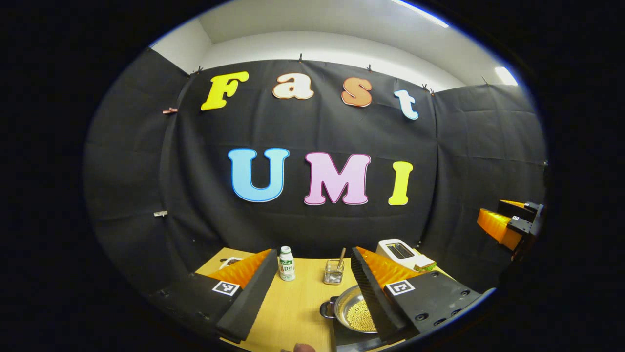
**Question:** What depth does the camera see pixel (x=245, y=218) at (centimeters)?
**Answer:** 77.5 centimeters

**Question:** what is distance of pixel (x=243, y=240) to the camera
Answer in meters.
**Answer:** 0.774 meters

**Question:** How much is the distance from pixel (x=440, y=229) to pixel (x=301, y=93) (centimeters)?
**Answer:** 140.3 centimeters

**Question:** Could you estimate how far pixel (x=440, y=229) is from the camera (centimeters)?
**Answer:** 81.8 centimeters

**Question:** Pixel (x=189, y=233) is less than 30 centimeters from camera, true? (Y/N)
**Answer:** N

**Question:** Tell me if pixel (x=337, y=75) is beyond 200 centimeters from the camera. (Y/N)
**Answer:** N

